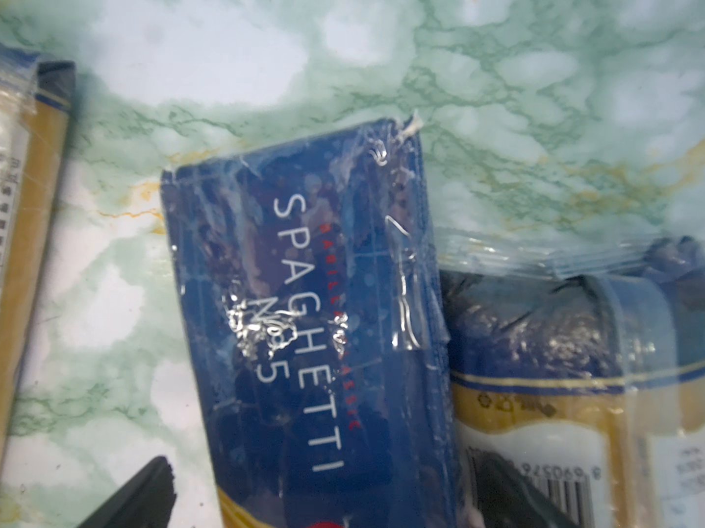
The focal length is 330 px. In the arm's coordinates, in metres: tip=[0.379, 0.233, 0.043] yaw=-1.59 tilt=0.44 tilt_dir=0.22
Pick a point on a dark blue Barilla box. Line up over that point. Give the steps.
Dark blue Barilla box: pixel (311, 331)
Going straight down, the gripper lands at: (319, 473)
Gap right in the image ≈ -0.001 m
Gap up in the image ≈ 0.040 m
Image right, in the arm's axes = (cos(yaw), sin(yaw)) = (cos(-1.59), sin(-1.59)) = (-0.019, -1.000)
Image up, in the arm's axes = (-sin(yaw), cos(yaw)) = (1.000, -0.019)
Move = gap right × image right + gap up × image up = -0.001 × (-0.019, -1.000) + 0.040 × (1.000, -0.019) = (0.040, 0.000) m
Goal = tip + move = (0.379, 0.233) + (0.040, 0.000) = (0.419, 0.233) m
Length of the move = √(0.040² + 0.000²) = 0.040 m
Already lined up (within 0.02 m)? 0.040 ≥ 0.02, so no
